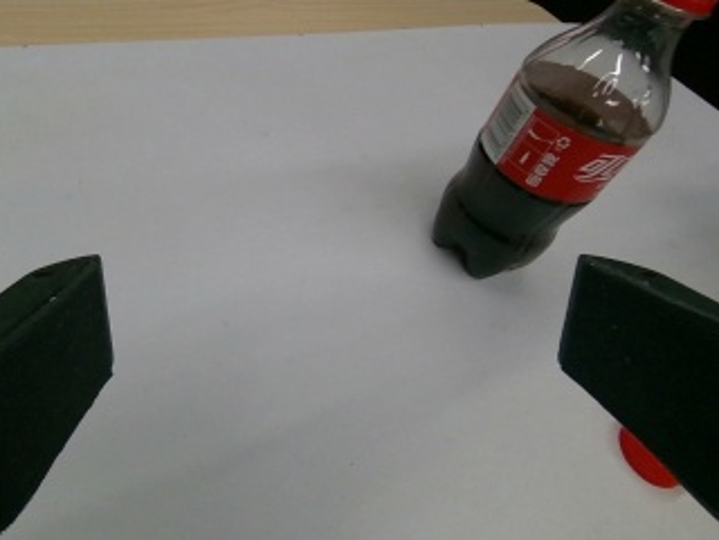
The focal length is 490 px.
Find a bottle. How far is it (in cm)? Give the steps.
Position in the image: (547, 158)
Edge pixels: (520, 70), (623, 167)
Span in pixels = sqrt((623 - 520)^2 + (167 - 70)^2) = 141 px
Real span ≈ 5.9 cm
Distance from the camera = focal length * real span / span in pixels = 490 * 5.9 / 141 = 20.5 cm
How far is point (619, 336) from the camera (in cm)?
8.3
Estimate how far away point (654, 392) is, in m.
0.077
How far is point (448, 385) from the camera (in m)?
0.224
